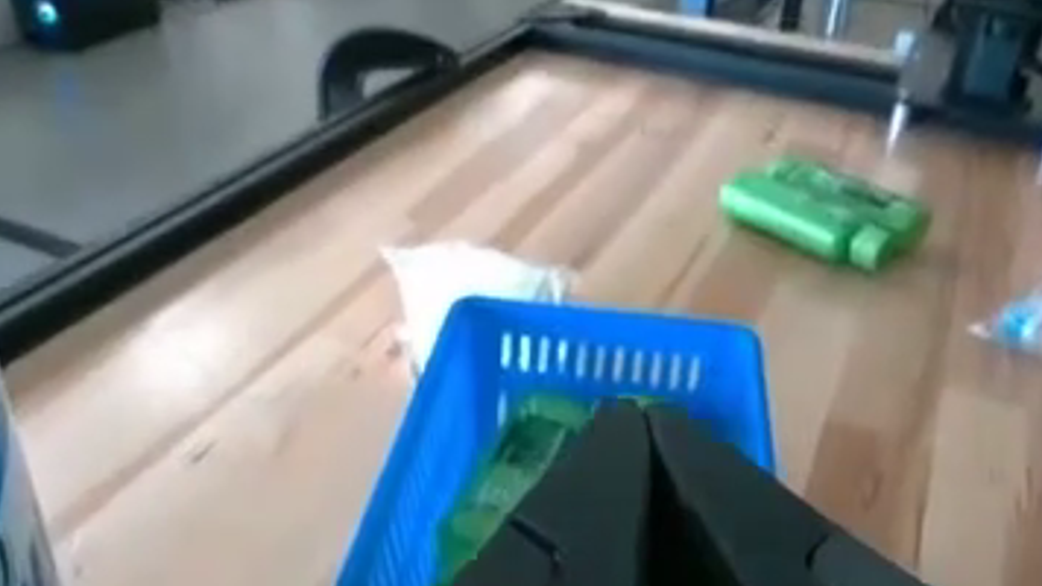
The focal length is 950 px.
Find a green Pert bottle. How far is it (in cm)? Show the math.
Pixel: (818, 206)
Opposite edges: (734, 180), (915, 246)
Span in the image = sqrt((915 - 734)**2 + (246 - 180)**2) = 193 px
Physical span ~ 10.6 cm
Distance from the camera = focal length * physical span / span in the image = 950 * 10.6 / 193 = 52.2 cm
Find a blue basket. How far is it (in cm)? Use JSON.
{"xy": [589, 353], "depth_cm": 35.3}
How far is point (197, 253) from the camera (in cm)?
48.9
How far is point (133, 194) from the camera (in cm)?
253.2
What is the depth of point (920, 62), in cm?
74.7
